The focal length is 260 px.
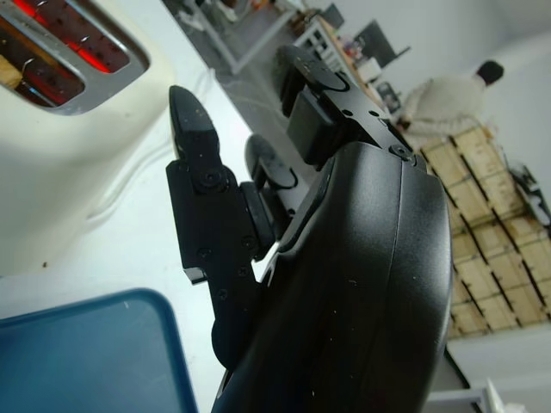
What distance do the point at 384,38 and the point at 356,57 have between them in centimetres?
51.9

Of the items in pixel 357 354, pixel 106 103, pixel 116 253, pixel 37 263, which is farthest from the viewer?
pixel 116 253

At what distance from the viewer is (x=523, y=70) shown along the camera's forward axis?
9.060 feet

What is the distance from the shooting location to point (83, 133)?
0.103 metres

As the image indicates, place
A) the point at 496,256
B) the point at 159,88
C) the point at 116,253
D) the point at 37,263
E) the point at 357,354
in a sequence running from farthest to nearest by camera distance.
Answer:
the point at 496,256
the point at 116,253
the point at 37,263
the point at 159,88
the point at 357,354

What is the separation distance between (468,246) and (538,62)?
84.20 inches

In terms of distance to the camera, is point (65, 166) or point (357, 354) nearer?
point (357, 354)

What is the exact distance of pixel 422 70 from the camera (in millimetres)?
3263

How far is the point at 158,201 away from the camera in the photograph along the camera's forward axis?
0.313m

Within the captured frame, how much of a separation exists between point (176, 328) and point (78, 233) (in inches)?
4.96

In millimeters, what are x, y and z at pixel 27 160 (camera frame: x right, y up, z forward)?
(-90, 16, 95)

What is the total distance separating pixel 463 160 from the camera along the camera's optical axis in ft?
9.995

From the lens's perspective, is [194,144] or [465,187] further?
[465,187]

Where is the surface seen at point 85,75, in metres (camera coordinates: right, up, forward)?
(-0.086, 0.060, 0.121)

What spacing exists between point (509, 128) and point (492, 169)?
537 mm

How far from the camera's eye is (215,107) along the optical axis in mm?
488

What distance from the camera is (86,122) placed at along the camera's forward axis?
0.104 metres

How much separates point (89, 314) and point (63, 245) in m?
0.061

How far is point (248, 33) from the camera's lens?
2857 mm

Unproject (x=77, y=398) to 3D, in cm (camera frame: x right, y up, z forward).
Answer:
(-13.9, -14.2, 18.3)

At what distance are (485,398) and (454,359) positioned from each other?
2.751 metres

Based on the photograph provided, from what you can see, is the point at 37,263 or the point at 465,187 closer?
the point at 37,263

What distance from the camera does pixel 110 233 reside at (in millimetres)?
255
